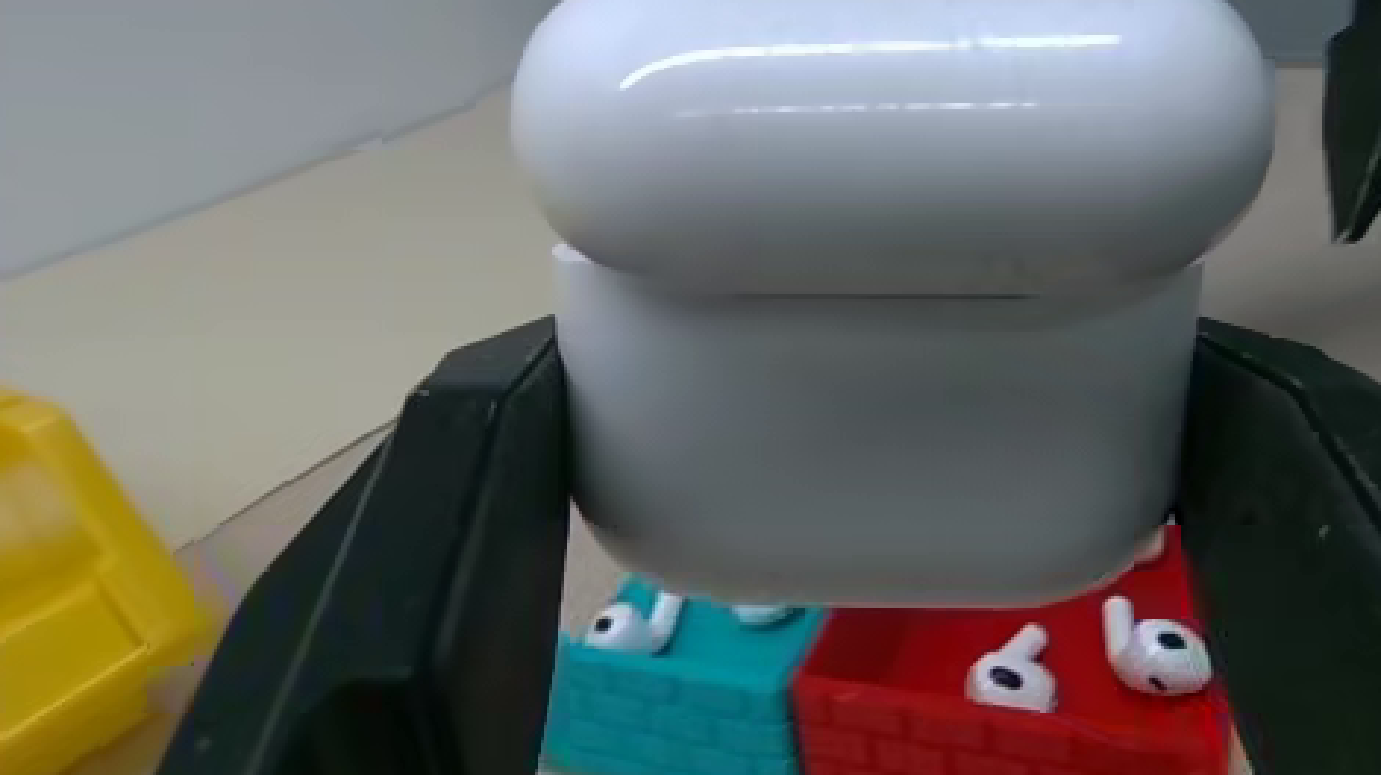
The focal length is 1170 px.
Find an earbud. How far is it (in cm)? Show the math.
Pixel: (1159, 656)
Edge pixels: (1134, 689), (1167, 620)
Apparent size = √((1167 - 1134)² + (689 - 620)²) = 76 px
Actual size ≈ 1.5 cm
Depth = focal length · actual size / apparent size = 1170 · 1.5 / 76 = 23.1 cm
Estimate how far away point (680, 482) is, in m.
0.088
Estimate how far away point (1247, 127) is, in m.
0.074
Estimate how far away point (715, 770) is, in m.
0.215
